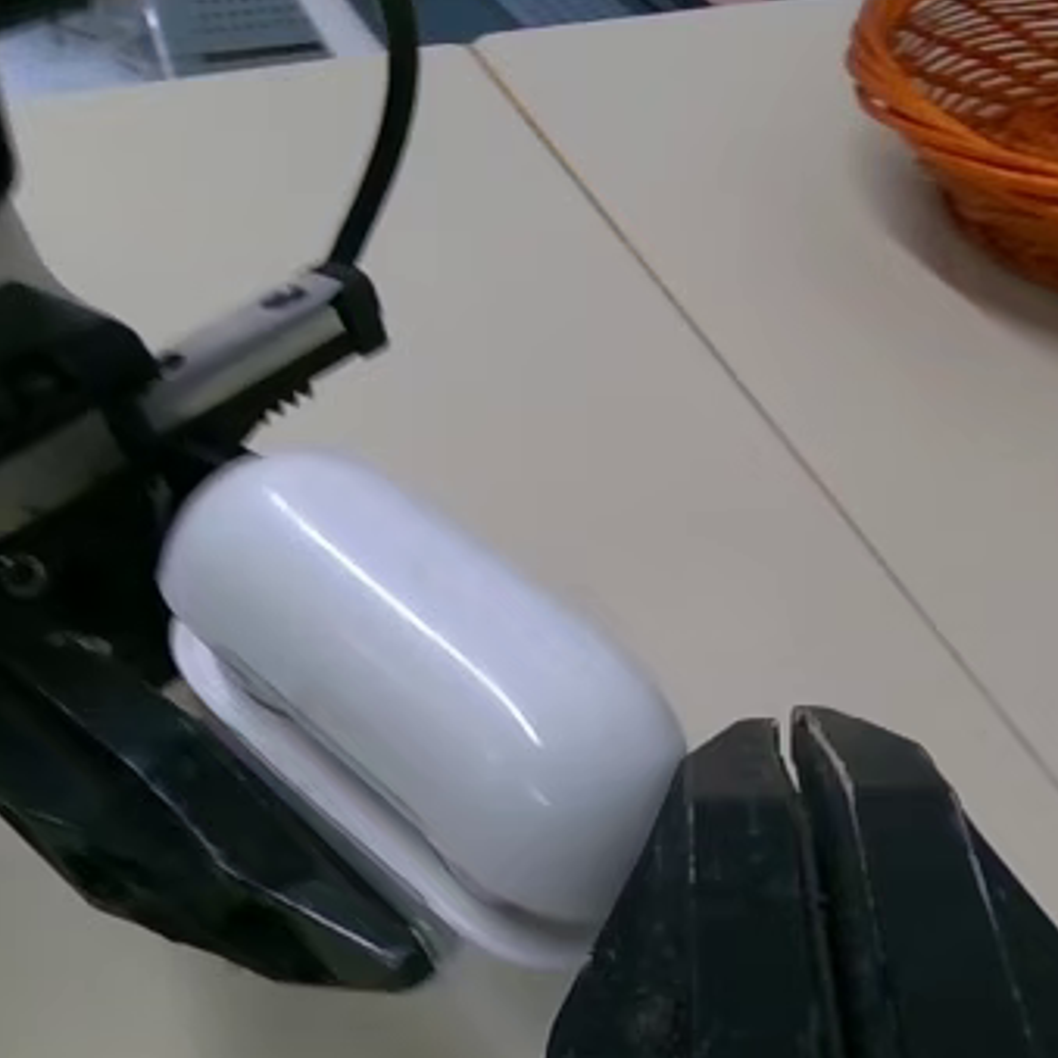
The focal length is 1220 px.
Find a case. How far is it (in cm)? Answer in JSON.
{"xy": [419, 678], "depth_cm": 9.4}
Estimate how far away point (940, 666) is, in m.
0.35
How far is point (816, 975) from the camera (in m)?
0.07
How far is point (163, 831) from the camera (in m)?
0.10
